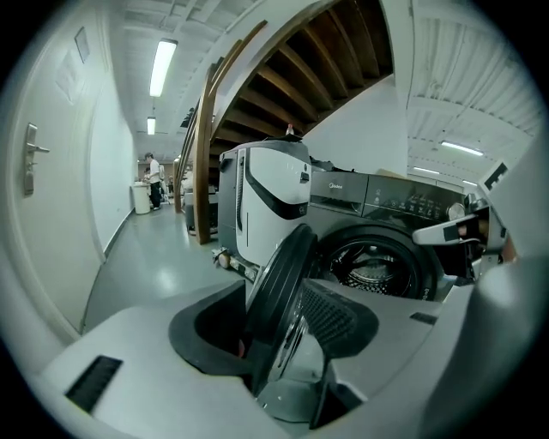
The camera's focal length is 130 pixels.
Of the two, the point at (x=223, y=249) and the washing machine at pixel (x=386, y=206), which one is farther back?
point at (x=223, y=249)
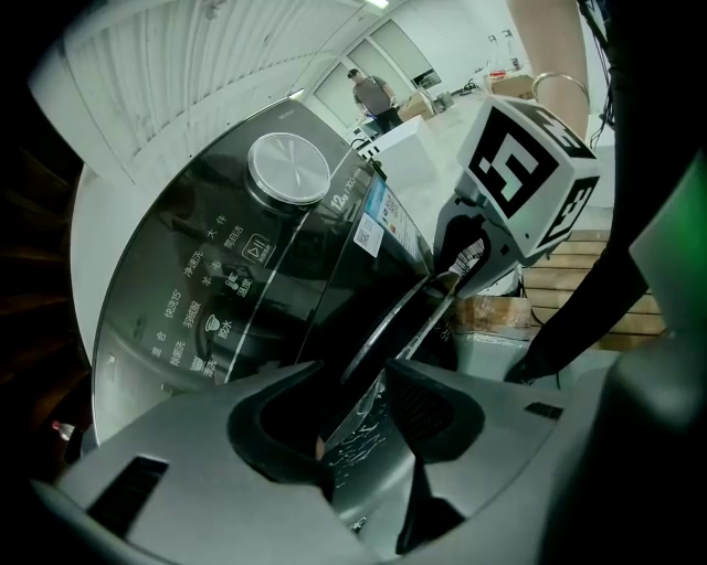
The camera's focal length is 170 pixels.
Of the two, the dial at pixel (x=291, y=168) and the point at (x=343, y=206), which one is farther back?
point at (x=343, y=206)
